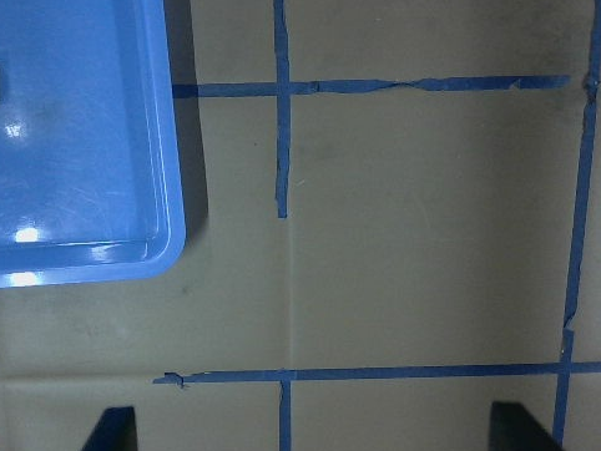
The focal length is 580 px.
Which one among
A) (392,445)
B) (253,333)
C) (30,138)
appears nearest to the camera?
(30,138)

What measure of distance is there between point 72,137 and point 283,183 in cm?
16.8

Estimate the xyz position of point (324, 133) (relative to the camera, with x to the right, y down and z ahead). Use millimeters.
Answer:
(19, -72, 448)

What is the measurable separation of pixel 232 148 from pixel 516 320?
277 millimetres

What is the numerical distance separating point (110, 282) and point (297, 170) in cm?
17.8

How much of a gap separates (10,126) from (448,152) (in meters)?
0.341

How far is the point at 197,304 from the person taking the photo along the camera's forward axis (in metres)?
0.476

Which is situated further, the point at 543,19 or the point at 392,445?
the point at 392,445

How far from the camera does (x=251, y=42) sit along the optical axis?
42.8 centimetres

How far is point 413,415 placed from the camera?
20.17 inches

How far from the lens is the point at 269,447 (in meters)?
0.512

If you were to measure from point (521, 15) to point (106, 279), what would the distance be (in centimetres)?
37.2

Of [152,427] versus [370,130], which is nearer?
[370,130]

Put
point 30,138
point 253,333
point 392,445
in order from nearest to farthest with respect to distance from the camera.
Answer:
point 30,138, point 253,333, point 392,445

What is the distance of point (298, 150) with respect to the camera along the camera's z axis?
1.477 feet

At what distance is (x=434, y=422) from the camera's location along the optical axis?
0.515 meters

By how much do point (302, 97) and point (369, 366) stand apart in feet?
0.765

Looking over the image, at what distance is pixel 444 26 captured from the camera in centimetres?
43.5

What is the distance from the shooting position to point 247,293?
1.563 feet

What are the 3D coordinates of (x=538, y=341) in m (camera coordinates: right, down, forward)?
(0.201, 0.098, 0.502)

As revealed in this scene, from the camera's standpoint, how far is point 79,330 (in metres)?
0.475

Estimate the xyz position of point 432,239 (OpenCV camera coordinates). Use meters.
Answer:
(0.106, 0.011, 0.474)

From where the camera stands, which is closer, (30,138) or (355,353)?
(30,138)
